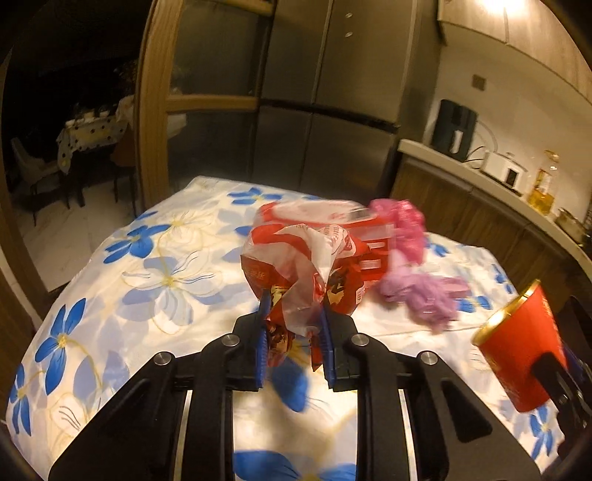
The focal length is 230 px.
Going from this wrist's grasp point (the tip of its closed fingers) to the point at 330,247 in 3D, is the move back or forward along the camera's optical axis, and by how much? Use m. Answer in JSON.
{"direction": "back", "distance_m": 0.034}

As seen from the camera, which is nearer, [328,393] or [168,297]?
[328,393]

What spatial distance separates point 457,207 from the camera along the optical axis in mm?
732

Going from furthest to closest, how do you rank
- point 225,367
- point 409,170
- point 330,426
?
point 409,170
point 330,426
point 225,367

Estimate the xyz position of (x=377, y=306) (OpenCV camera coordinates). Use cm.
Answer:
(9.3, 7.2, 23.6)

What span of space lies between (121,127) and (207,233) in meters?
1.95

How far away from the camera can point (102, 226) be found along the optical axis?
123.7 cm

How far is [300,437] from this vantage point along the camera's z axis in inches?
4.39

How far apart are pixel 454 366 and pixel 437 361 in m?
0.19

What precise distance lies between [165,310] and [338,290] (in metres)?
0.15

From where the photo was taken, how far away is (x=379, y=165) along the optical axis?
77.0cm

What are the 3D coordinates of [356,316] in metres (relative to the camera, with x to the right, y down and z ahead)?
(0.064, 0.077, 0.220)

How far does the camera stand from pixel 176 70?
0.67m

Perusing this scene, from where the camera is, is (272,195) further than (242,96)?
No

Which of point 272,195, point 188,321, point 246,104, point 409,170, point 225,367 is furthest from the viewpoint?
point 246,104

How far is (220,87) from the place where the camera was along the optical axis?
909 mm

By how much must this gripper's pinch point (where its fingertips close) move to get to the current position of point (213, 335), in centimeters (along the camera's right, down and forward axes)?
(-6.6, 4.2, 3.8)

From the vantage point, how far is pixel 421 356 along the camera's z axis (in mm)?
63

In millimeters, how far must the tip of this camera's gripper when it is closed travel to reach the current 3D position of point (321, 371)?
79

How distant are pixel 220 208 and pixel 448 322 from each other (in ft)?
1.22

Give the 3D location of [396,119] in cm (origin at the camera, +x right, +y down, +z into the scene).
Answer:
(35.5, -42.8, 66.0)

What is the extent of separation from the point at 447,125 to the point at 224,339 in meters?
1.25

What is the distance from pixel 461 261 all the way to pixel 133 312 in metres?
0.54

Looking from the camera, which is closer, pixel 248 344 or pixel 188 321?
pixel 248 344

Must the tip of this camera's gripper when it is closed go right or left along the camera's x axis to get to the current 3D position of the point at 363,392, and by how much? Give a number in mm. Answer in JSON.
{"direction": "right", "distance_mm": 21}

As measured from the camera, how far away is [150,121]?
698 mm

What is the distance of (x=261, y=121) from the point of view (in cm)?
105.3
